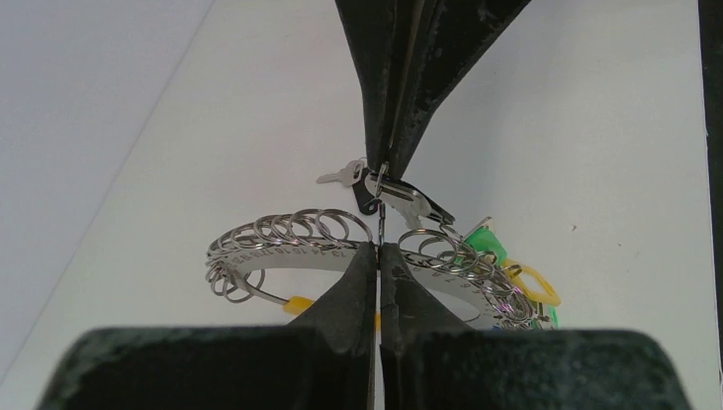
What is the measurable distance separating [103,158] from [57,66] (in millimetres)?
128

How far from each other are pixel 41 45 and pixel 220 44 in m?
0.22

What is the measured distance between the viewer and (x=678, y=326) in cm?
20.4

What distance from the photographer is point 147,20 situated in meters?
0.67

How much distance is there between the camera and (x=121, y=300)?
0.48 m

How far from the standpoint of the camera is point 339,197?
1.230ft

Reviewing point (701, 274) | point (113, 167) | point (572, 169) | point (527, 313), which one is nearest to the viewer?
point (527, 313)

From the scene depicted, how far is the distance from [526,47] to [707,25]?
120 millimetres

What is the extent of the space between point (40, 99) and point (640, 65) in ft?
2.18

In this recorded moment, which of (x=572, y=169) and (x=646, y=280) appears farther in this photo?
(x=572, y=169)

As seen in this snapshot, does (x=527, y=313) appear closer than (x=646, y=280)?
Yes

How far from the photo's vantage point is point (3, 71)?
533 millimetres

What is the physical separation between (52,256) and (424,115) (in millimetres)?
626

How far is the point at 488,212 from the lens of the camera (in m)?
0.29

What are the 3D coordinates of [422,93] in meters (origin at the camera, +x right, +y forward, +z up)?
(0.015, 0.105, 0.028)

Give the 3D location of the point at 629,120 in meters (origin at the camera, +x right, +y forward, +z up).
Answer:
(0.174, 0.266, 0.055)

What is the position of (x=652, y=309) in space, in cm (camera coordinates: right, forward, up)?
(15.2, 21.4, -5.5)

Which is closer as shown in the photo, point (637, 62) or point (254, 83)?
point (637, 62)

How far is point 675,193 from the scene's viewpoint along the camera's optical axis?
0.762 feet

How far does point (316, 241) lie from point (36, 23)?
0.61 m

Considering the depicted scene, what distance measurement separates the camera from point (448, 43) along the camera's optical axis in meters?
0.09

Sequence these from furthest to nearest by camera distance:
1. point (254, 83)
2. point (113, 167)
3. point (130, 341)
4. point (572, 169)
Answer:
point (113, 167) > point (254, 83) > point (572, 169) > point (130, 341)

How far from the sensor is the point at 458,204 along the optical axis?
30.7cm
